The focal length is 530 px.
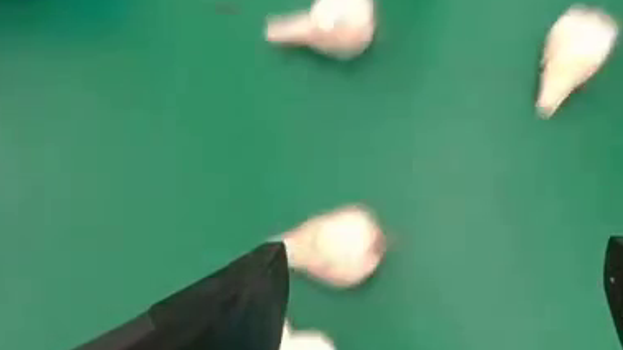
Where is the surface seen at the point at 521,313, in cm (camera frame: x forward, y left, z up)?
(29.0, -12.1, -7.9)

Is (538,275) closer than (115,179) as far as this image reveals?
Yes

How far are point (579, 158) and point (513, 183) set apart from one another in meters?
0.046

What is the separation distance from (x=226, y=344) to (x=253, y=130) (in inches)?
10.82

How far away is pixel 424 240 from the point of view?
0.311m

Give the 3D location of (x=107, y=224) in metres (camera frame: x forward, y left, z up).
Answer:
(0.342, 0.122, -0.030)

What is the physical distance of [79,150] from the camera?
36.1cm

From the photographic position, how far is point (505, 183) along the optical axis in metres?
0.315

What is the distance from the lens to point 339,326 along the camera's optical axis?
0.303 m

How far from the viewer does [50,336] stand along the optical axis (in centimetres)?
32.5

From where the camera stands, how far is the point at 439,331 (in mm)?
294

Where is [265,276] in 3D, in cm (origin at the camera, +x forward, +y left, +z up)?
(9.2, 0.7, -1.7)

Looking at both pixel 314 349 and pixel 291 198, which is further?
pixel 291 198

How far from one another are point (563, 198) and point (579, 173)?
0.020 meters

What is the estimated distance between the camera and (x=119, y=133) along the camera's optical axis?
360 millimetres

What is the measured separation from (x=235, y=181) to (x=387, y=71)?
12.1cm

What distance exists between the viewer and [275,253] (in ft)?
0.335

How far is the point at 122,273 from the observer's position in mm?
330

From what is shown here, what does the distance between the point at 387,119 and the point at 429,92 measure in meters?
0.034

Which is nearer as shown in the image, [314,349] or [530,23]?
[314,349]
